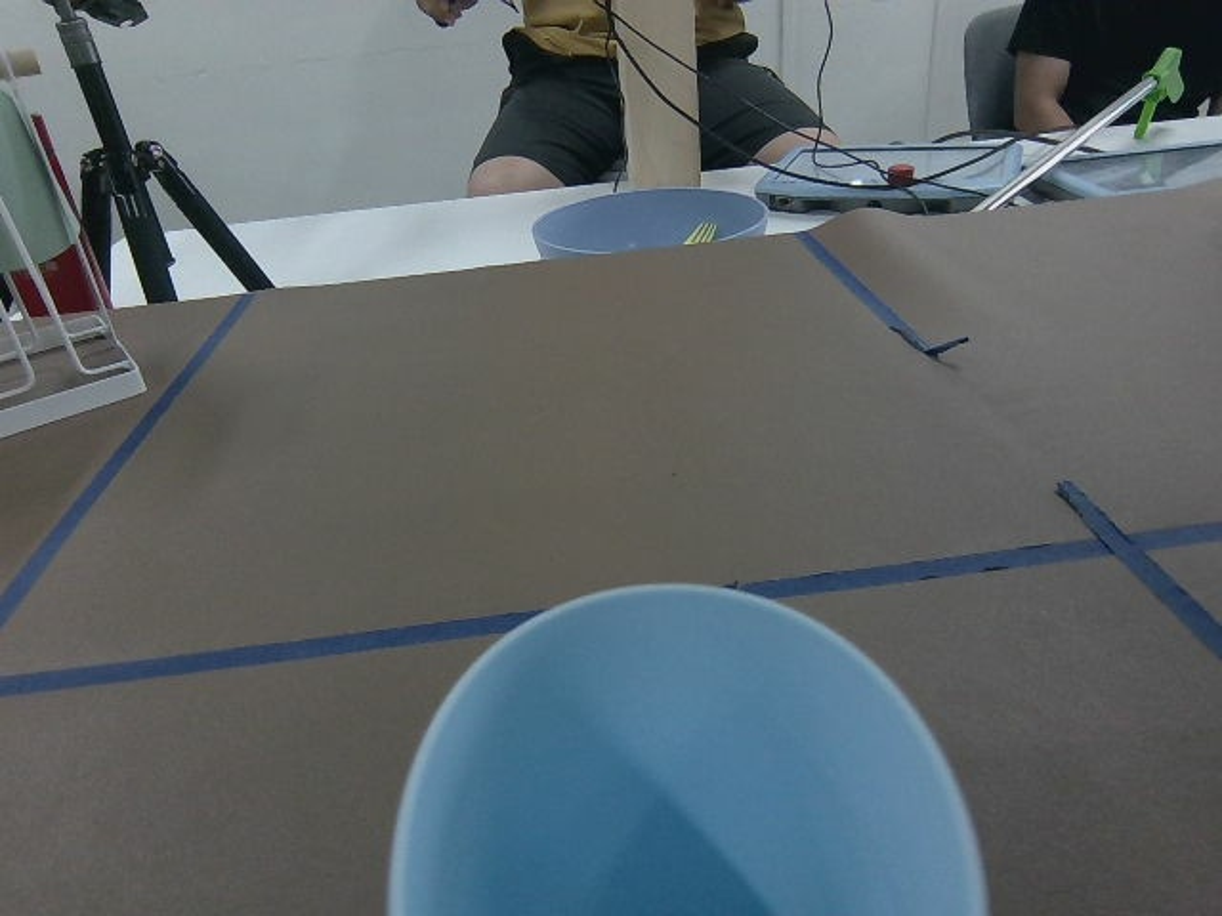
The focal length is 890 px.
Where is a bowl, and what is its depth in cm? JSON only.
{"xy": [631, 220], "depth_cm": 81.8}
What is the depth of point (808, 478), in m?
0.362
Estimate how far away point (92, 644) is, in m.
0.310
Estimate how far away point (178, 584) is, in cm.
33.6
